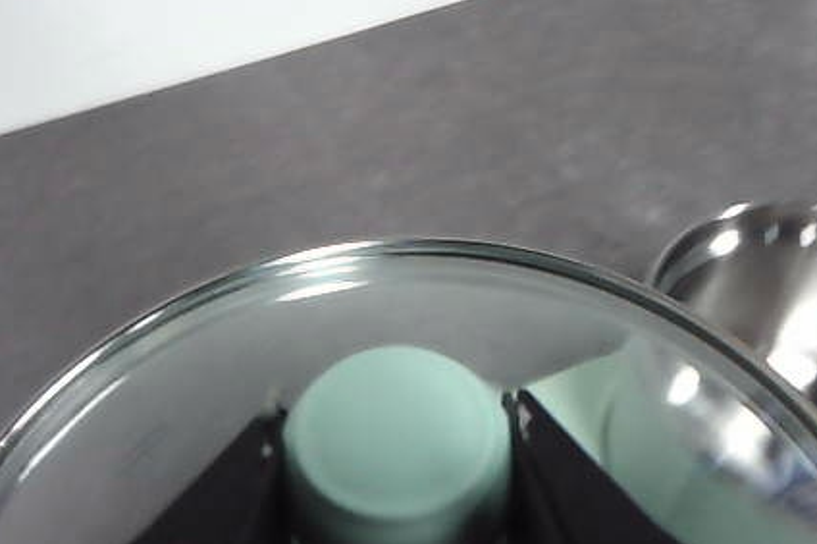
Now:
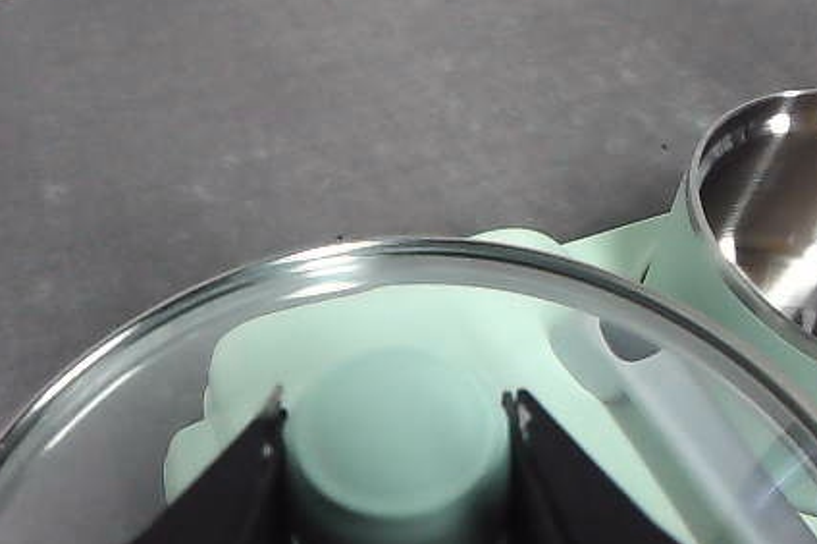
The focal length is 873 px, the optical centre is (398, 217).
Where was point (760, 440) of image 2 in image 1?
out of view
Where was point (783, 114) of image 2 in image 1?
[740, 233]
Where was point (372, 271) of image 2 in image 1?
moved
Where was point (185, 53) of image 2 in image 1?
[99, 203]
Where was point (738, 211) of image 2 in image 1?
hidden
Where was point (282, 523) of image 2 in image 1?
on the gripper
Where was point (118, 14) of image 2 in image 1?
[24, 168]
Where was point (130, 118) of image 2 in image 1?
[41, 286]
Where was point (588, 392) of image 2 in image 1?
out of view
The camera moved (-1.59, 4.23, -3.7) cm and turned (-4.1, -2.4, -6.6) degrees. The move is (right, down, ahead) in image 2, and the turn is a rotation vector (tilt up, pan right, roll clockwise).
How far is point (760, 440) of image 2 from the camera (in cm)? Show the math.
In image 1: out of view, so can't triangulate
Estimated depth ≈ 28.7 cm
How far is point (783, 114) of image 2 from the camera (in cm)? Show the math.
In image 1: (740, 233)
Lens distortion: small
Without the rotation = (740, 233) rotated by (4.1, 2.4, 6.6) degrees = (782, 212)
Parallax in y = 212 − 114 = 98 px
Pixels from centre = 212 − 217 = -5 px
Depth = (focal length × move down − pixels from centre × move ahead) / parallax = (873 × 4.23 − (-5) × (-3.7)) / 98 = (3692.79 − 18.5) / 98 = 3674.29 / 98 = 37.5 cm
